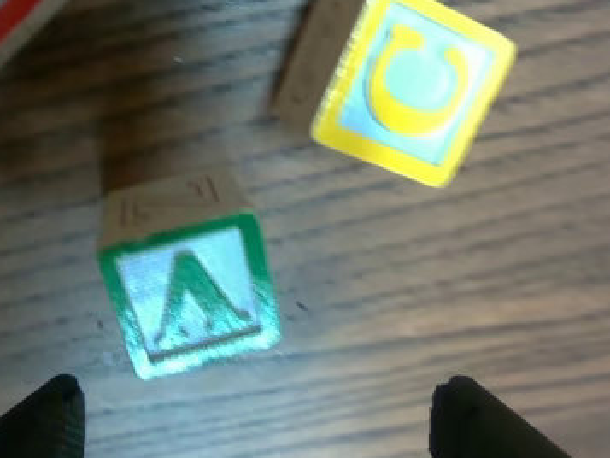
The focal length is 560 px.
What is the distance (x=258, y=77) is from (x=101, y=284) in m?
0.060

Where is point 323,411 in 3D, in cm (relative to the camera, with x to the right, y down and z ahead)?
(0.5, 5.1, 16.0)

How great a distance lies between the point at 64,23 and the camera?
106 millimetres

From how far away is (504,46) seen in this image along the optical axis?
0.100 metres

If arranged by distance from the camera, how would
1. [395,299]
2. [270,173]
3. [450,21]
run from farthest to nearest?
[395,299], [270,173], [450,21]

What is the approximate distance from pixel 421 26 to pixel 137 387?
0.355 ft

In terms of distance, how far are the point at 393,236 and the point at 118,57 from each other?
7.9cm

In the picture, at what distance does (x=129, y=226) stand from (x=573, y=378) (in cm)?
14.8

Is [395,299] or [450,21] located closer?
[450,21]

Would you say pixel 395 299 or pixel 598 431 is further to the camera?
pixel 598 431

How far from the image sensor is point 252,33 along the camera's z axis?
11.7 centimetres

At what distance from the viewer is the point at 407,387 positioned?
164mm

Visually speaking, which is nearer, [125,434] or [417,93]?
[417,93]

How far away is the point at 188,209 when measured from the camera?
4.08 inches

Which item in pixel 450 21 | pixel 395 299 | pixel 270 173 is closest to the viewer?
pixel 450 21

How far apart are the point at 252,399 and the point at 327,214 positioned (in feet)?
0.182

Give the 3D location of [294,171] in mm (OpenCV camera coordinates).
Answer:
(-3, -13, 131)

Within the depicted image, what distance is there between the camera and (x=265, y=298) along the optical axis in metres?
0.105

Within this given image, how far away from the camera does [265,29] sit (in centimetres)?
11.7

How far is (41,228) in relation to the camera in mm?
119

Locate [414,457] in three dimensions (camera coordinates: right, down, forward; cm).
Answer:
(3.3, 7.0, 17.6)

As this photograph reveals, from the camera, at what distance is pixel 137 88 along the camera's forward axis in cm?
11.4

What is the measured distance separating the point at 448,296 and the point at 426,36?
0.266ft
